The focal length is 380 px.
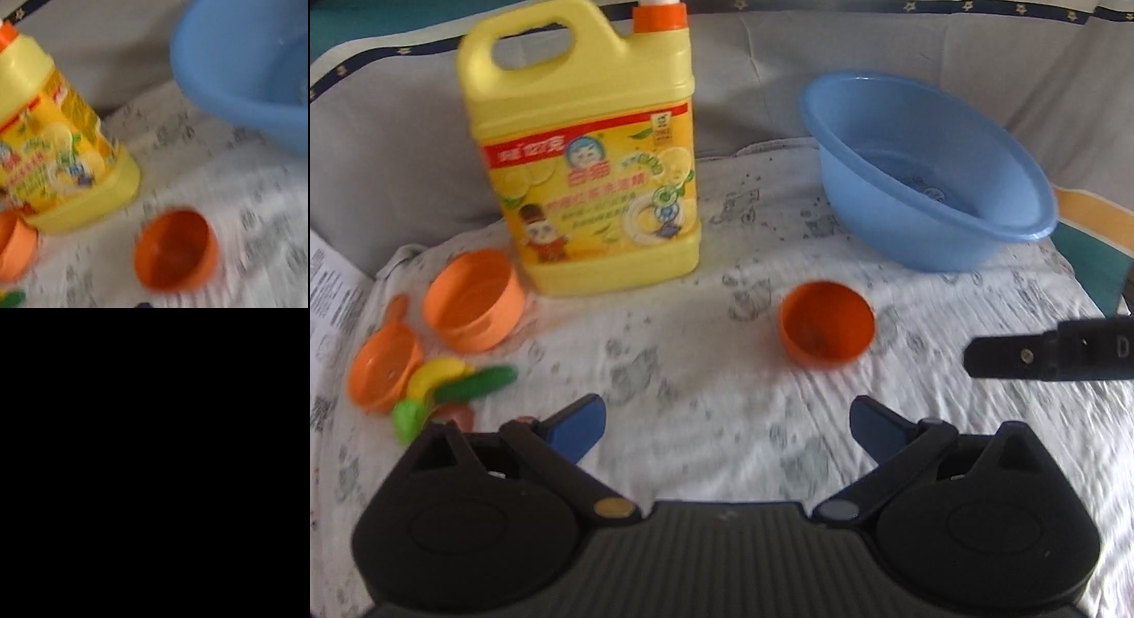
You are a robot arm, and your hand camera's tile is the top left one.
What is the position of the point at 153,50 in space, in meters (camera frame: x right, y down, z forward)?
(-0.005, -0.119, 0.426)

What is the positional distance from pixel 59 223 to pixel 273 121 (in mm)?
278

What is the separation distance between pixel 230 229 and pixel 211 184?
0.162ft

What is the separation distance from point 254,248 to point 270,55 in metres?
0.207

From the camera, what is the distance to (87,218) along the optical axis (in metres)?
0.386

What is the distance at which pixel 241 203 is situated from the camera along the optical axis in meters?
0.285

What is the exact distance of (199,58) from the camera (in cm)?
29.7

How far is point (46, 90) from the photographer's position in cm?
31.3

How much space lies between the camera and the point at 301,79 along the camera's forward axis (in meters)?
0.336

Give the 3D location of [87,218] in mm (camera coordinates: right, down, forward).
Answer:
(-71, 64, 386)

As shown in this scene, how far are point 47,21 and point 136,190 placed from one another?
0.842 feet

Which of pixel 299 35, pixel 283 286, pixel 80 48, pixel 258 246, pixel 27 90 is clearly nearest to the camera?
pixel 283 286

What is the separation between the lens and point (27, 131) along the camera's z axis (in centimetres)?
32.1

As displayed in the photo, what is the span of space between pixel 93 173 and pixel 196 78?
14.4cm

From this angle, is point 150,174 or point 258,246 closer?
point 258,246

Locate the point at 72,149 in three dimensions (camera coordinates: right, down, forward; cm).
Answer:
(-7.4, -0.6, 33.6)

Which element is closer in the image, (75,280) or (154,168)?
(75,280)

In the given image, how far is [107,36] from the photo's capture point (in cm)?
43.5

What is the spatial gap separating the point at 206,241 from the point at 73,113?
0.537 ft

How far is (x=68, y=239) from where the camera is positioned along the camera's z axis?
0.397 meters

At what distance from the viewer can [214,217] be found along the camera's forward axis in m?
0.295

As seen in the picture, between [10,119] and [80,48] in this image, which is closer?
[10,119]

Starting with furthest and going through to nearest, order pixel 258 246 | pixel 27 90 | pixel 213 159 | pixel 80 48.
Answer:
1. pixel 80 48
2. pixel 213 159
3. pixel 27 90
4. pixel 258 246
